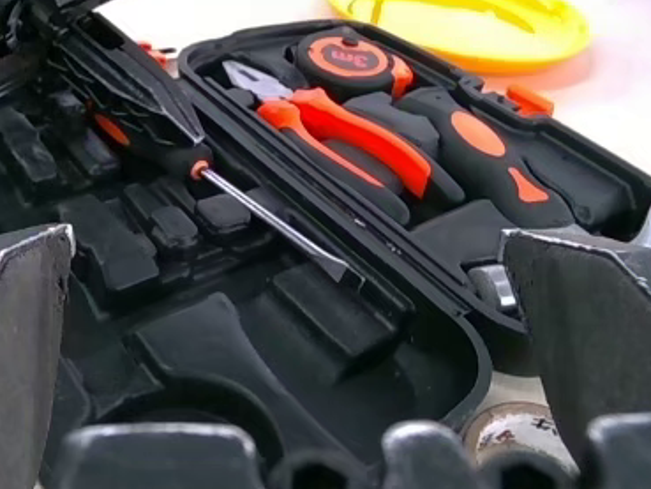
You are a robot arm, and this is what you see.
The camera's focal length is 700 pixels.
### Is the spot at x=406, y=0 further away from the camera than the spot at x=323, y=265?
Yes.

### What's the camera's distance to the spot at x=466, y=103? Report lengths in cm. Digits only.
37.8

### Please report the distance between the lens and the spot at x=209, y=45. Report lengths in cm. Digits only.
37.3

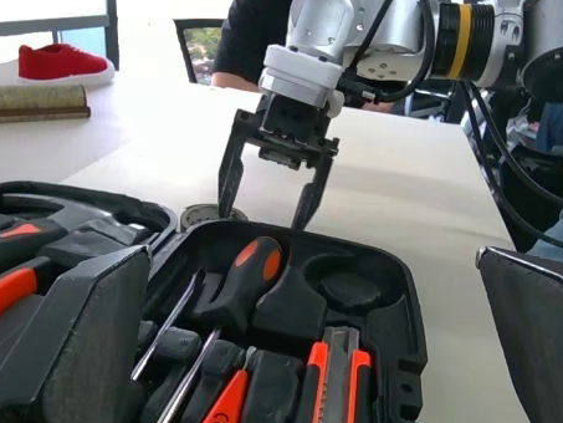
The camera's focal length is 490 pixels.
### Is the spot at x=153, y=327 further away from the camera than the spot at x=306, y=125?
No.

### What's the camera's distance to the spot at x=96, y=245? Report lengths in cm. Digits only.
28.5

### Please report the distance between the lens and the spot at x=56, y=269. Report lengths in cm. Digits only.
27.0

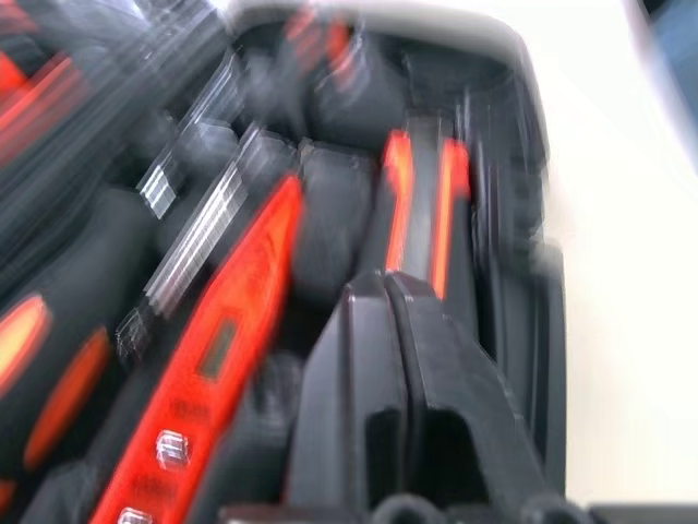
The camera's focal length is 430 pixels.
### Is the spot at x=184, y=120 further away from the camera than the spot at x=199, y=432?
Yes.

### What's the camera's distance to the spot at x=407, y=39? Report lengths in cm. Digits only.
16.3

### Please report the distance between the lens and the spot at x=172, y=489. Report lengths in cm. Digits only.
7.1

